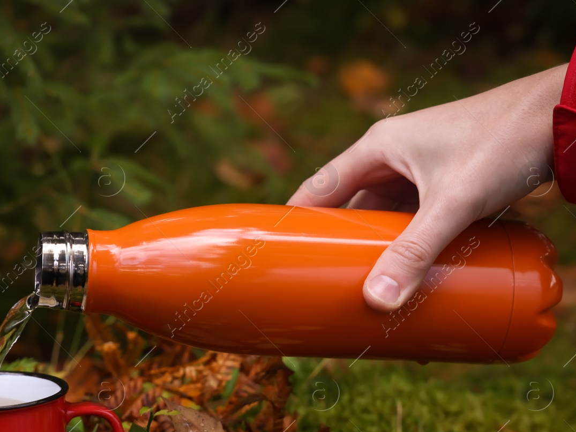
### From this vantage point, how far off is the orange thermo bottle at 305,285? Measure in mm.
Close to 518mm.

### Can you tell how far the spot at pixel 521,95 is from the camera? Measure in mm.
I'd estimate 547mm.

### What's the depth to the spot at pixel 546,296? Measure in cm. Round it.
It's 54cm away.

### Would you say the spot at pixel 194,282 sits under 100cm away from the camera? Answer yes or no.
yes

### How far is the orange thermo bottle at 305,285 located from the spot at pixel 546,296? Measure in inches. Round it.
Around 5in, point to point.

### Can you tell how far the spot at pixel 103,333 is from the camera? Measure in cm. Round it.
Its depth is about 65cm.

